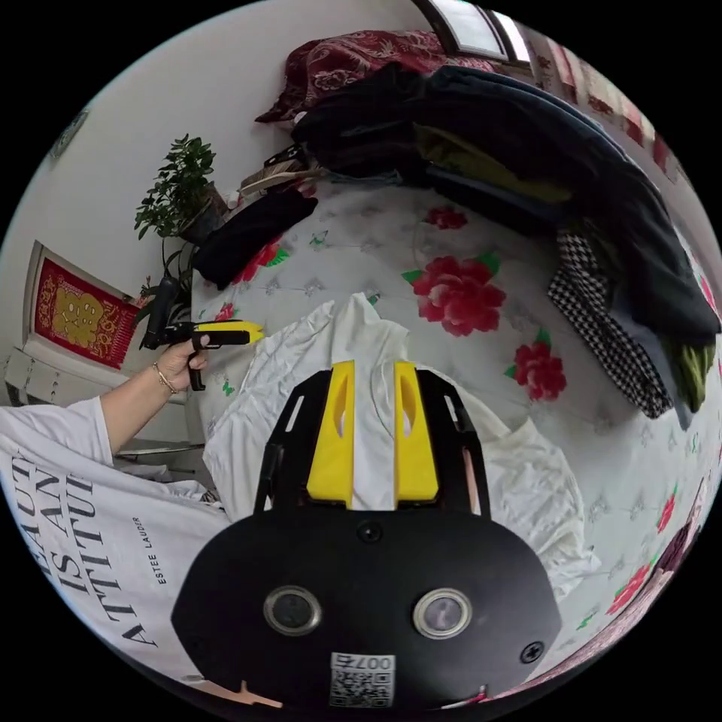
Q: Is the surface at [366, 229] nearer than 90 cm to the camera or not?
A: yes
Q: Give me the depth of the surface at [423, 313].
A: 29.2 cm
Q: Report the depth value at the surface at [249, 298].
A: 44.0 cm
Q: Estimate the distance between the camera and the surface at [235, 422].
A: 35.2 cm
